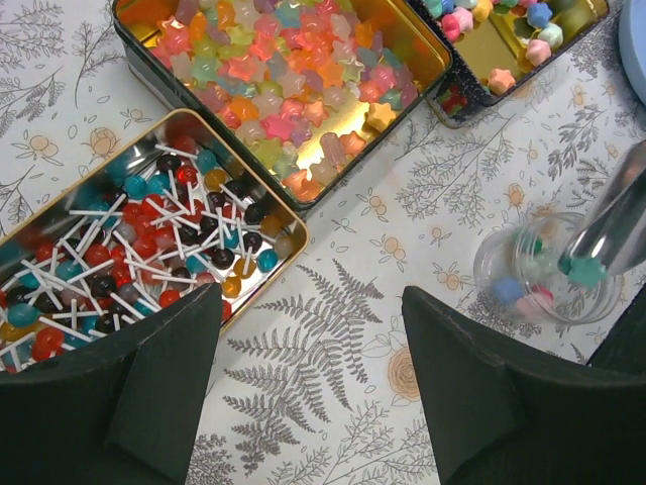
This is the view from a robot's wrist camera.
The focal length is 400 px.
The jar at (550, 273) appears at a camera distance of 28.6cm.
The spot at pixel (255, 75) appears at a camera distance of 28.8cm.
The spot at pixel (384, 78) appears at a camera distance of 31.8cm.
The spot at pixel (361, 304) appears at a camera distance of 29.9cm.
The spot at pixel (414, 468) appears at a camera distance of 29.1cm.
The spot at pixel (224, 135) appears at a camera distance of 24.2cm.
